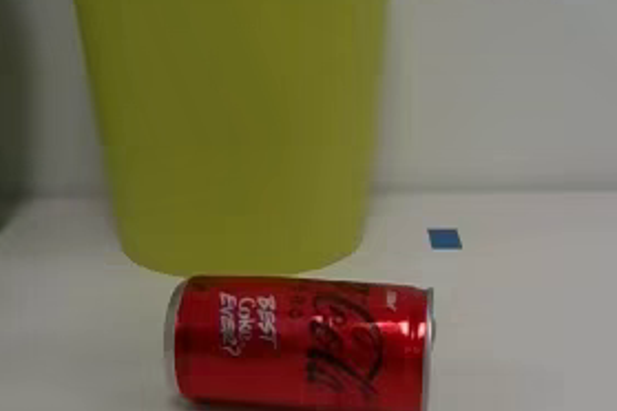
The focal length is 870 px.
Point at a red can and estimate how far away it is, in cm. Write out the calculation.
Position in the image: (299, 348)
Opposite edges: (174, 339), (427, 356)
Size in the image = √((427 - 174)² + (356 - 339)²) = 254 px
True size ≈ 10.0 cm
Distance = focal length × true size / size in the image = 870 × 10.0 / 254 = 34.3 cm
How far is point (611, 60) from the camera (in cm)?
61.7
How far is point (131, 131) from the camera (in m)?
0.489
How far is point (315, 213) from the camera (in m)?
0.503
